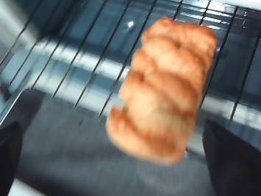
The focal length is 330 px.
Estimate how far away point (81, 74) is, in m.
0.35
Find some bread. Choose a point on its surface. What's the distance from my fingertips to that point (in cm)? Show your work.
Where the fingertips would meet: pixel (114, 131), depth ≈ 12.3 cm
Bread: pixel (165, 86), depth ≈ 21.4 cm
Forward = object depth − fingertip depth = 21.4 − 12.3 = 9.1 cm
Right of the fingertips ≈ 3.4 cm
Down from the fingertips ≈ -0.7 cm
Distance = √(forward² + right² + down²) = √(9.1² + 3.4² + (-0.7)²) = 9.7 cm
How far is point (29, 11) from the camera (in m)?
0.32
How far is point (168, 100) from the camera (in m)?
0.21
